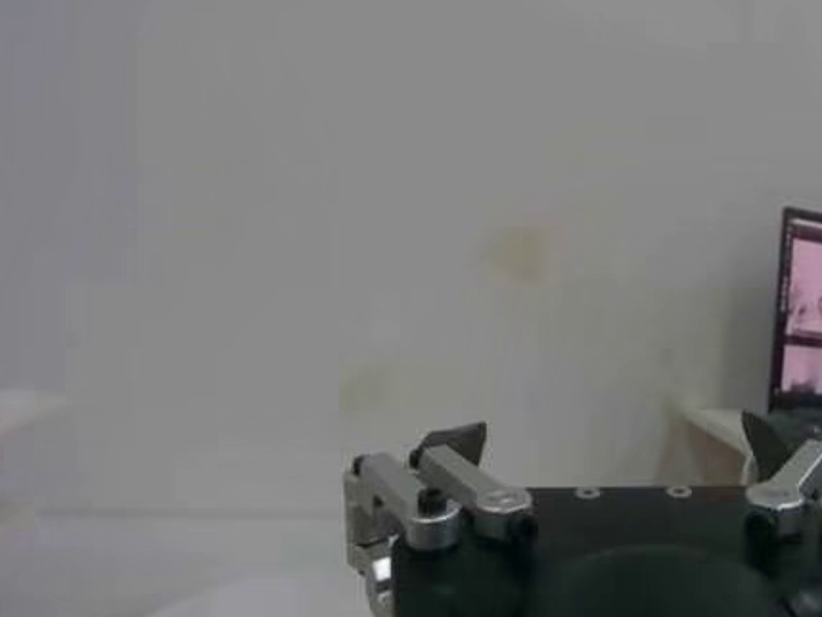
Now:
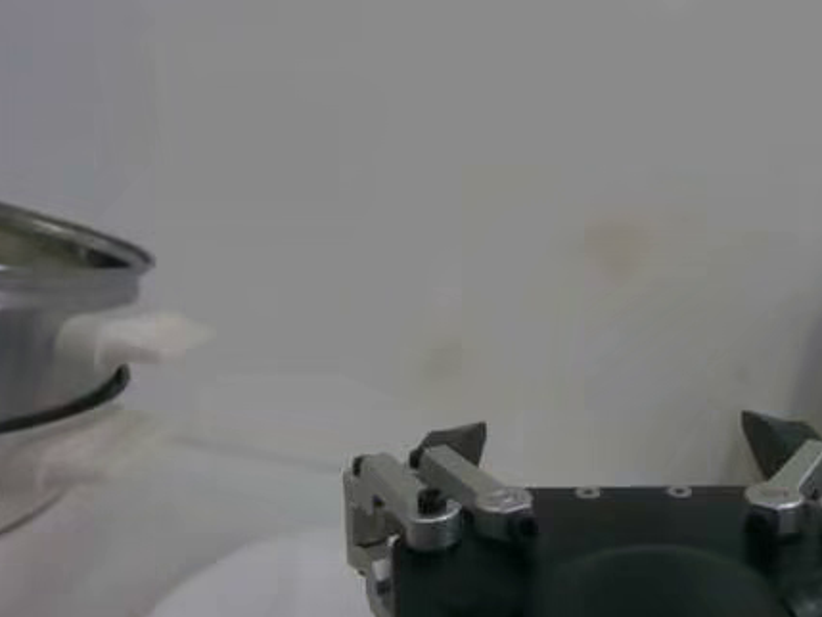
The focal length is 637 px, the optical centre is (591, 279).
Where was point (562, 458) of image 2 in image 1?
[499, 466]
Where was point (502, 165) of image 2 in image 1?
[393, 185]
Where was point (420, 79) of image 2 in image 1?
[294, 110]
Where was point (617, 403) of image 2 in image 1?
[547, 403]
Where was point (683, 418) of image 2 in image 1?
[615, 408]
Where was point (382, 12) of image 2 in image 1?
[243, 48]
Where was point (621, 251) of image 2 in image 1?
[527, 253]
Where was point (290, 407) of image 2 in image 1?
[209, 459]
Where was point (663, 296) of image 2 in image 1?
[577, 290]
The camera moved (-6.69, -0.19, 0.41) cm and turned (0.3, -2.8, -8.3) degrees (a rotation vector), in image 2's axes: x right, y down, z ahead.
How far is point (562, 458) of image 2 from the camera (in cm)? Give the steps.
In image 1: (499, 466)
Lens distortion: small
Corrected for the turn = (499, 466) rotated by (-0.3, 2.8, 8.3) degrees = (504, 455)
Parallax in x = 504 - 562 = -58 px
Pixels from centre = 504 - 591 = -87 px
Depth = (focal length * move right - pixels from centre * move ahead) / parallax = (637 * (-6.69) - (-87) * 0.41) / (-58) = (-4261.53 - (-35.67)) / (-58) = -4225.86 / (-58) = 72.9 cm
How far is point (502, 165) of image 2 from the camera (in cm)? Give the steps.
In image 1: (393, 185)
Lens distortion: small
Corrected for the turn = (393, 185) rotated by (-0.3, 2.8, 8.3) degrees = (442, 165)
Parallax in x = 442 - 502 = -60 px
Pixels from centre = 442 - 591 = -149 px
Depth = (focal length * move right - pixels from centre * move ahead) / parallax = (637 * (-6.69) - (-149) * 0.41) / (-60) = (-4261.53 - (-61.09)) / (-60) = -4200.44 / (-60) = 70.0 cm
